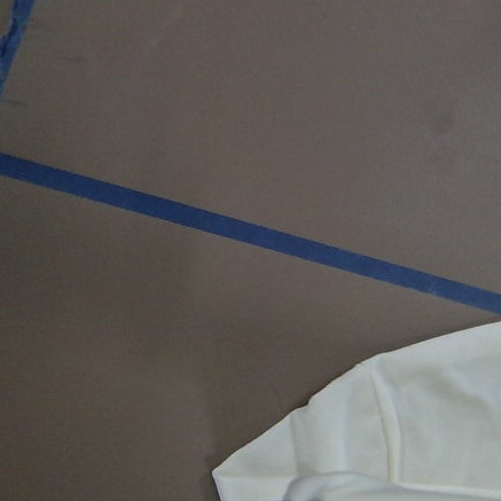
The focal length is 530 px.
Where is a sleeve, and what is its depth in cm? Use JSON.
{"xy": [330, 435], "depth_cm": 24.6}
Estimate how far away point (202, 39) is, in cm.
27.2
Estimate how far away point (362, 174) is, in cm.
27.3
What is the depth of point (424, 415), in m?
0.255
